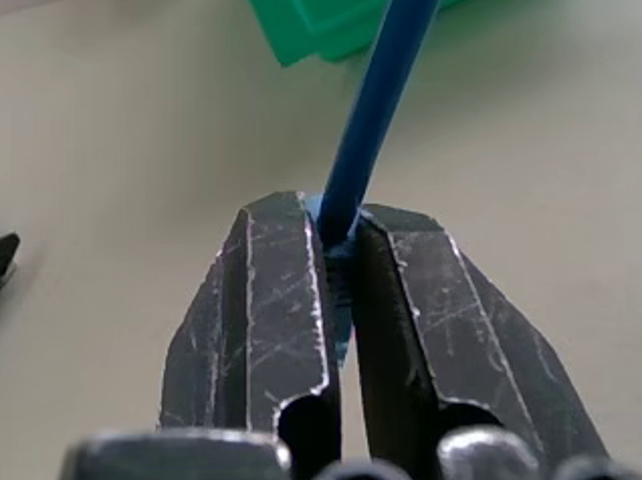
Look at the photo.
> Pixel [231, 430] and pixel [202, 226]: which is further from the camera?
pixel [202, 226]
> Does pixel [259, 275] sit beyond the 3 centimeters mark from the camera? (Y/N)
Y
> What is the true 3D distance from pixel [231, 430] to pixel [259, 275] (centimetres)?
2
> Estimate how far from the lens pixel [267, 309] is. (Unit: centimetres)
7
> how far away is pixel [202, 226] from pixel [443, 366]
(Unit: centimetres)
21
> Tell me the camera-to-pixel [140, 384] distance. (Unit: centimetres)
24
